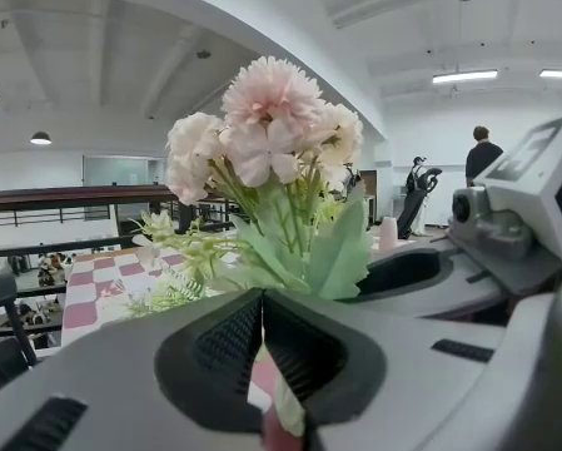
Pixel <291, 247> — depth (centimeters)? 13 cm.
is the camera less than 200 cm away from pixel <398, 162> no
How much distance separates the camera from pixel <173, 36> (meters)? 1.66 m.
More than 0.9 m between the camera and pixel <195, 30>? yes
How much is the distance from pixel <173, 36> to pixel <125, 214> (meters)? Best guess: 5.03 m.
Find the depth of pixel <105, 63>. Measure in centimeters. Depth: 168 cm.
